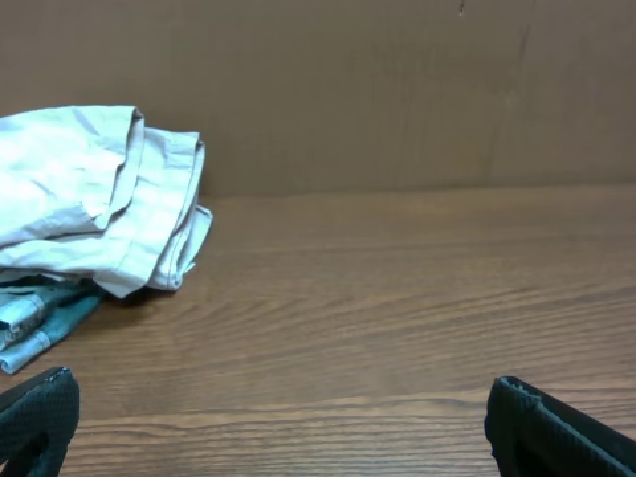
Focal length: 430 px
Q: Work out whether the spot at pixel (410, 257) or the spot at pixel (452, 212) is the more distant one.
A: spot at pixel (452, 212)
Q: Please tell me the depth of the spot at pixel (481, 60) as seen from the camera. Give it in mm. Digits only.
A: 578
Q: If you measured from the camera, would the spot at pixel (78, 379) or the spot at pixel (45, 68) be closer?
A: spot at pixel (78, 379)
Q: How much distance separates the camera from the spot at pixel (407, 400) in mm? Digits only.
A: 312
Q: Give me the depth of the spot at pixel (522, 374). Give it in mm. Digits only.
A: 342
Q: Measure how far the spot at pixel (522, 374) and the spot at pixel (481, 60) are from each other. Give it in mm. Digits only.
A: 416
